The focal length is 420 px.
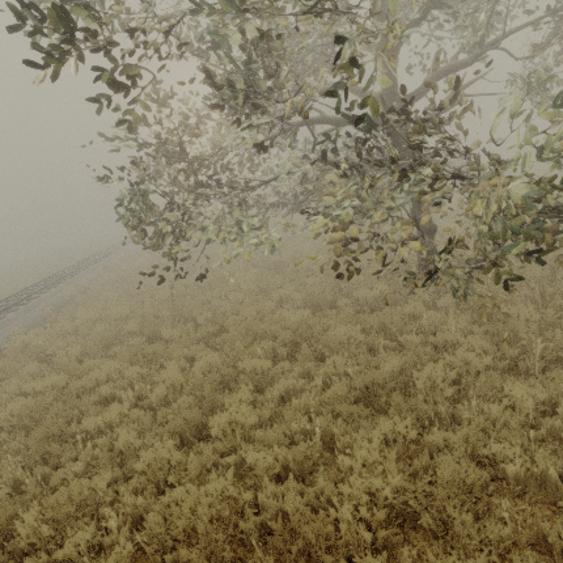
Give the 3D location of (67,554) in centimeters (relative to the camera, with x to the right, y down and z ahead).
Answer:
(-227, 290, 422)

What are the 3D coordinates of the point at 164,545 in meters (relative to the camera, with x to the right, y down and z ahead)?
(-1.26, 2.84, 4.31)

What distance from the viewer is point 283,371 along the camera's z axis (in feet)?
26.1

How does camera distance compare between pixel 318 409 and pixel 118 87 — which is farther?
pixel 318 409

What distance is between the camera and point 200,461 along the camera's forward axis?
17.6ft

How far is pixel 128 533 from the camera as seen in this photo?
14.8 feet

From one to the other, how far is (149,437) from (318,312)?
5.42 metres

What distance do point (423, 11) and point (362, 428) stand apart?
8035mm

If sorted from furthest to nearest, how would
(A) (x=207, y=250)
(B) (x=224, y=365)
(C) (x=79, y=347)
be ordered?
(A) (x=207, y=250) > (C) (x=79, y=347) > (B) (x=224, y=365)

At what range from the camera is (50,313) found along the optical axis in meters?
16.0

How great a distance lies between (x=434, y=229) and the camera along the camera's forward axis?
1031 cm

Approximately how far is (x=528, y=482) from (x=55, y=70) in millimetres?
6165

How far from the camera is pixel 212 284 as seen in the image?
14722 mm

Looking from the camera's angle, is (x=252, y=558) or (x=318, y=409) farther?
(x=318, y=409)

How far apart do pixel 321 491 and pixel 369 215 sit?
3787mm

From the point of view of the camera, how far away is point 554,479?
4.17 metres

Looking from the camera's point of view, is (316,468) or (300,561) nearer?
(300,561)

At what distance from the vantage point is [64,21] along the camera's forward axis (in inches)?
146

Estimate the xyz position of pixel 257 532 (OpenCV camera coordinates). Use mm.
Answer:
(-263, 2660, 4306)

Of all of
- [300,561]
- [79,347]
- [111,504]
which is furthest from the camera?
[79,347]

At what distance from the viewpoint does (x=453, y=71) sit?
10.0 m

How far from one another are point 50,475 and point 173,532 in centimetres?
319
